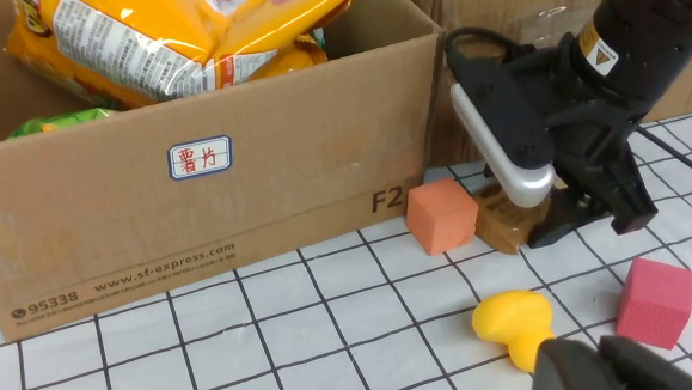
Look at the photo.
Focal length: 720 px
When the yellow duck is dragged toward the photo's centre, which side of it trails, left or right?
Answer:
Right.
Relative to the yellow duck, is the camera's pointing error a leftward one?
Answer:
Yes.
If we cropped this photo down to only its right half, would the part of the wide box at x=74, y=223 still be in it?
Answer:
No.
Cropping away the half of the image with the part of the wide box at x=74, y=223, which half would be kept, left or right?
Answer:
Right.
